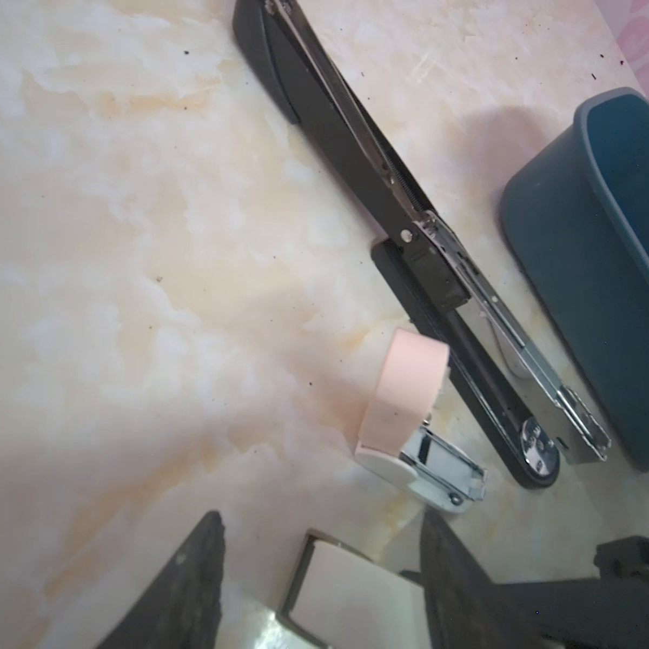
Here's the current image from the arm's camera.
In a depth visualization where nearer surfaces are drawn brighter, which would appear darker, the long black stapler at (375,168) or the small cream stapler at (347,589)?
the long black stapler

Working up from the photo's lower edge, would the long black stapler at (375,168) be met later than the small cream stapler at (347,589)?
yes

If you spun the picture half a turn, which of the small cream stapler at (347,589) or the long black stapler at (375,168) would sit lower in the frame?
the long black stapler

